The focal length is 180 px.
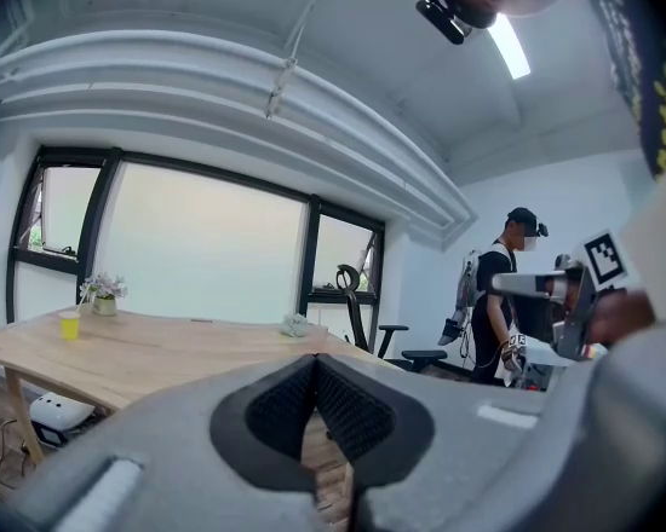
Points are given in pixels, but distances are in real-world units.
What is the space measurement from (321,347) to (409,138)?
2472mm

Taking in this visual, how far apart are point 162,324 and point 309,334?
72.9cm

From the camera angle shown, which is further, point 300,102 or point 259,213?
point 259,213

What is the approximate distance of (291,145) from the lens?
3.891ft

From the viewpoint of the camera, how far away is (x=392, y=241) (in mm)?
1954

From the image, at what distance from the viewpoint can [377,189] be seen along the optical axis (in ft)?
5.470

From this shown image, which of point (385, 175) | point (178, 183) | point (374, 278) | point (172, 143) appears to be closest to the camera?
point (172, 143)

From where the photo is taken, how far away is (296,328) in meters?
0.864

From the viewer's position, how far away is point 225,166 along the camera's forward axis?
1124 mm

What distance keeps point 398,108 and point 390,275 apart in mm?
2000

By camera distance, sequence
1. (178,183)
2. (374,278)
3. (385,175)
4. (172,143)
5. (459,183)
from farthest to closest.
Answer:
(459,183) → (374,278) → (385,175) → (178,183) → (172,143)

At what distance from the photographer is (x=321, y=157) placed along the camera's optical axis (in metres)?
1.326

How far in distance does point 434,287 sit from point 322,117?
223.0 cm

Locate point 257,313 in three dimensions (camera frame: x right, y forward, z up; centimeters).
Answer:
(-59.2, 133.9, -37.8)

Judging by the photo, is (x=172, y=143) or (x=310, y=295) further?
(x=310, y=295)

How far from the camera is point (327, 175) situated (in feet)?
4.399

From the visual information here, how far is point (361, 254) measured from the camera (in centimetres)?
206.6

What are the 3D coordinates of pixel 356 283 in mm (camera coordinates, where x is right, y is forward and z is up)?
(132, 1017, -98)

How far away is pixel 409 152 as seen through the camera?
1182 mm

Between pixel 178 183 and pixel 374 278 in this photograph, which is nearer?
pixel 178 183

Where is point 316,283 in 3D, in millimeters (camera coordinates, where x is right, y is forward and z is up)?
(-154, 1724, -167)

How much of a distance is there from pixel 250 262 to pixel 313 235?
56.9cm

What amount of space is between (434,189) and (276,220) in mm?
1553
